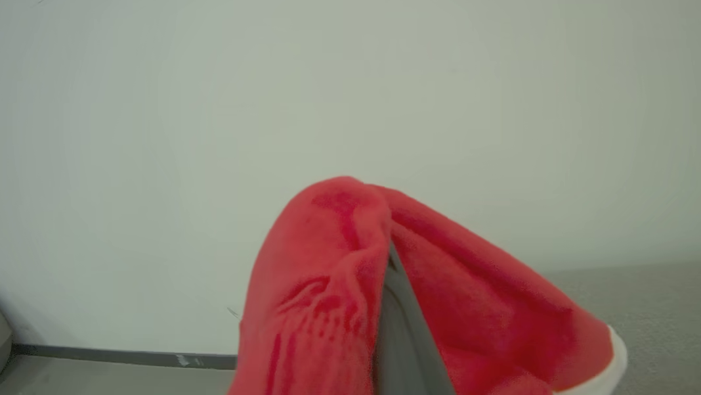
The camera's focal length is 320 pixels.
> Where along the depth axis is point (x=312, y=18), counting from the camera? Use centimeters.
41.2 cm.
> Find the depth of point (x=47, y=220). Use centimeters.
66.2 cm.
> Depth of point (x=617, y=205) from the viewer? Use centimeters.
43.1 cm.
